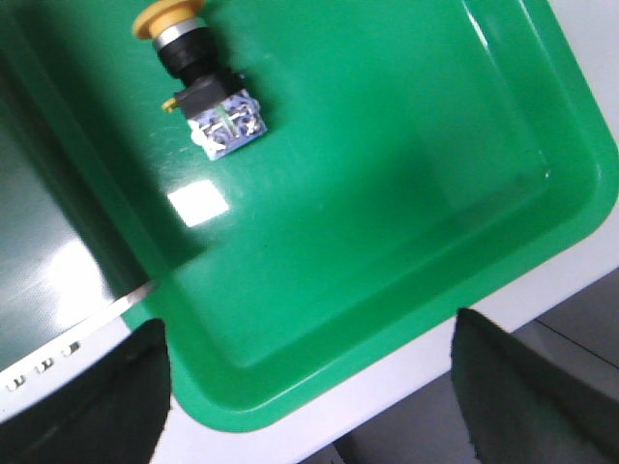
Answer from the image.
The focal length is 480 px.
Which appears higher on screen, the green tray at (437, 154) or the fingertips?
the green tray at (437, 154)
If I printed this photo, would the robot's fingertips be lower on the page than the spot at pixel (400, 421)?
no
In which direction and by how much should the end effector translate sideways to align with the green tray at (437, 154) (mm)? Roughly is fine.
right by 70
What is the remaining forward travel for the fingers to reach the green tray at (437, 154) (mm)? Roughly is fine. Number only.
171
